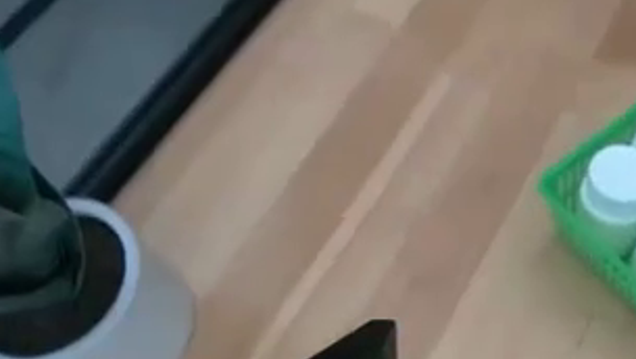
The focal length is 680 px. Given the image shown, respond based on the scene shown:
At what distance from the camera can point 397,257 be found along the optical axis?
1.384 feet

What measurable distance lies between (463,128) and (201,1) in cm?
147.5

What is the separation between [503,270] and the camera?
40.1cm

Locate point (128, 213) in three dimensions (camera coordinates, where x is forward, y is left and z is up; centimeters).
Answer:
(48.3, 12.2, -2.4)

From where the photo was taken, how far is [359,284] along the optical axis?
418mm

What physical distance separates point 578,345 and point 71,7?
5.896ft

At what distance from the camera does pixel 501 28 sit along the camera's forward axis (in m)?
0.508

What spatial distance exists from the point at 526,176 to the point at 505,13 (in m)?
0.150

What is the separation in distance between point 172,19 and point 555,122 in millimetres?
1496

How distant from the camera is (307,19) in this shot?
0.551 metres

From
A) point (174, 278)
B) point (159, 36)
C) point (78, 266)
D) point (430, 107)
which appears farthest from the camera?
point (159, 36)

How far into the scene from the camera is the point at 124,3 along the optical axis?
187.9 cm

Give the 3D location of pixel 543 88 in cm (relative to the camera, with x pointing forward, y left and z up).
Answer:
(46.9, -16.1, 6.6)

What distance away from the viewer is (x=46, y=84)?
1.781 m

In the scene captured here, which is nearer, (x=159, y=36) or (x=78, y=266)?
(x=78, y=266)

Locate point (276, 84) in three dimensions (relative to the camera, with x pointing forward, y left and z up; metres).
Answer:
(0.520, 0.027, 0.069)

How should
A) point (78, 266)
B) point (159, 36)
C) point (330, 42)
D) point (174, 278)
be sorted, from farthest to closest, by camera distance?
point (159, 36), point (330, 42), point (174, 278), point (78, 266)

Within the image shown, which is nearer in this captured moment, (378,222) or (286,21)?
(378,222)

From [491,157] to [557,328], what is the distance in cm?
12.8

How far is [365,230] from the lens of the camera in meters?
0.438

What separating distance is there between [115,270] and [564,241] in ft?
0.843

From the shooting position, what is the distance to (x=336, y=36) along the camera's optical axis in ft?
1.756
